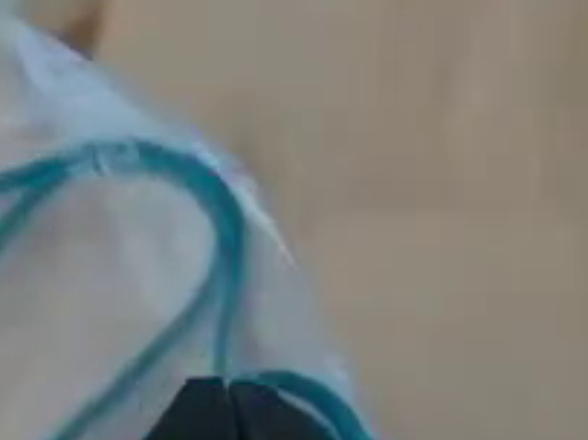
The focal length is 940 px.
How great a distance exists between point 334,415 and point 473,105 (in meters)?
0.055

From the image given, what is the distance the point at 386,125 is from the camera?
0.154 metres

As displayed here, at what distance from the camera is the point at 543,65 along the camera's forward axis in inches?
6.11

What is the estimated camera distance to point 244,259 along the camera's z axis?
14.2 cm

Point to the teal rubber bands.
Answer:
[128, 377]

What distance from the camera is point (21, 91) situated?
168mm

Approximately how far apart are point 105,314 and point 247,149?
1.44 inches

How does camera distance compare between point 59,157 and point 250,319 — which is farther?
point 59,157

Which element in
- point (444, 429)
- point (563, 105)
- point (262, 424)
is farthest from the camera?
point (563, 105)

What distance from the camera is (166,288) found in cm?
14.1

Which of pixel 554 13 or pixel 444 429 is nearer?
pixel 444 429

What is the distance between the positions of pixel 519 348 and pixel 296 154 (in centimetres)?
4.7

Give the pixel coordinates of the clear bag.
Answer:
[79,288]

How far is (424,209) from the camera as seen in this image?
14.5 centimetres

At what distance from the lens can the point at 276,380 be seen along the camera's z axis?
5.21 inches

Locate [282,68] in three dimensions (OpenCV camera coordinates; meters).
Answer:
(-0.003, -0.026, 0.164)

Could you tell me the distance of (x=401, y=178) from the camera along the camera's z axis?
0.149 m

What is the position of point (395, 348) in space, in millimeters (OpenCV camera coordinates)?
(14, 18, 134)
